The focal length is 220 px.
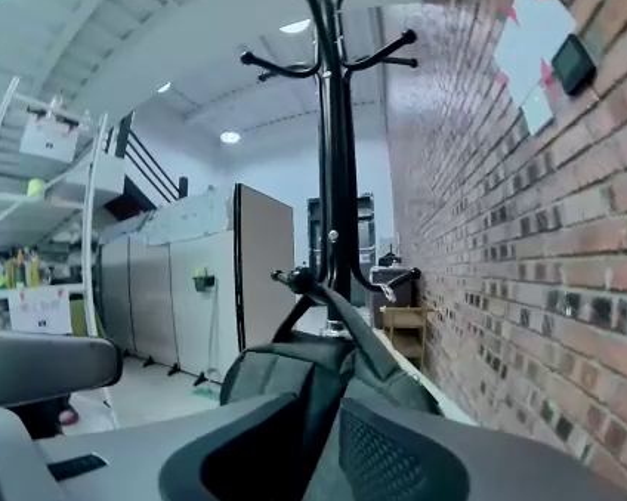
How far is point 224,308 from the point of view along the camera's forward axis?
1.71 m

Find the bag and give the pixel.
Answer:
(283,364)

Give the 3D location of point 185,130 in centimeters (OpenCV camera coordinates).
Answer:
(-294.5, -286.0, 468.1)

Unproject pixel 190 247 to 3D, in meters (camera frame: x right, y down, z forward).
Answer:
(-1.117, -0.052, 1.912)

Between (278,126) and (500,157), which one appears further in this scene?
(278,126)

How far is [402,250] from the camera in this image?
3.32 meters

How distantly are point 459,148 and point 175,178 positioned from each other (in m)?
5.13

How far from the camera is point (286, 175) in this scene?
5676 millimetres

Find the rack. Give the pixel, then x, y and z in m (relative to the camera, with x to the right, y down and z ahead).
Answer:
[331, 135], at (0.023, -0.155, 0.290)

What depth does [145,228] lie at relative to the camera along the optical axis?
222.7 centimetres

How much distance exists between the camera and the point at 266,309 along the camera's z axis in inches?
77.13

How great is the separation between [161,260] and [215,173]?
4.12 metres

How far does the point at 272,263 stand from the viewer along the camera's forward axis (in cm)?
210.7

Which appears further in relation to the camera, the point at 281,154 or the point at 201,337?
the point at 281,154

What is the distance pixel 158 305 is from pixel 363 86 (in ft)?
19.45

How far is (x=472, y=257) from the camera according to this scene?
0.80 meters

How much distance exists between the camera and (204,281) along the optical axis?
1757 millimetres

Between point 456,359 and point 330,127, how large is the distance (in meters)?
1.13
